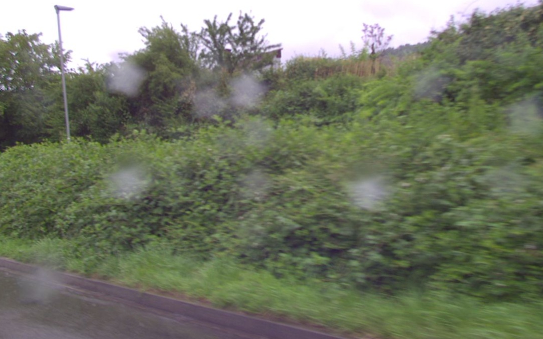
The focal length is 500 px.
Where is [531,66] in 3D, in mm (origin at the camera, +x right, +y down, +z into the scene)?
(5233, -2006, 10291)

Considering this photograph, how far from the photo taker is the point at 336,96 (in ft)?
50.7

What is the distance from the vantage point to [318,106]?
1568cm

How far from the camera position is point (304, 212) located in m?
6.34

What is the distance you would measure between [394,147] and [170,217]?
3.51m

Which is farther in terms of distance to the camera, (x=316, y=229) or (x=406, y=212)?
(x=316, y=229)

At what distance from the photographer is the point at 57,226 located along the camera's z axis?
365 inches

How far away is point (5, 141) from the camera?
28786mm

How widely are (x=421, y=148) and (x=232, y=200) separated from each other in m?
2.82

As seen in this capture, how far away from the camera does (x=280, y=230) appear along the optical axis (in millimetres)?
6026

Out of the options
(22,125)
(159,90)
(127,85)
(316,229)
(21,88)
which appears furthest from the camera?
(21,88)

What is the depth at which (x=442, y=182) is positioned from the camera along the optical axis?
19.1ft

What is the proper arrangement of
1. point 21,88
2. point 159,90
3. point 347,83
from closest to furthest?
point 347,83
point 159,90
point 21,88

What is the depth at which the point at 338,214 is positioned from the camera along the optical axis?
5.68 m

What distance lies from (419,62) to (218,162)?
8346 mm

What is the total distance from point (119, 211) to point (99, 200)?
0.38 metres

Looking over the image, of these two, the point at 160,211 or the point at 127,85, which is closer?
the point at 160,211

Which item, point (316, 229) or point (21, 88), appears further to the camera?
point (21, 88)

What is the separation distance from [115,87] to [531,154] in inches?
714

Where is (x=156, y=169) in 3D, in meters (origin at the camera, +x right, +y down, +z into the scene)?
(-2.22, 0.01, 9.62)

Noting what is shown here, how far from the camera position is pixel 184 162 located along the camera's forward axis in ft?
28.4

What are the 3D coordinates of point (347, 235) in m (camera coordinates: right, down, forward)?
(0.84, 0.72, 5.61)

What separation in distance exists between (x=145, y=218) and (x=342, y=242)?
3.39m
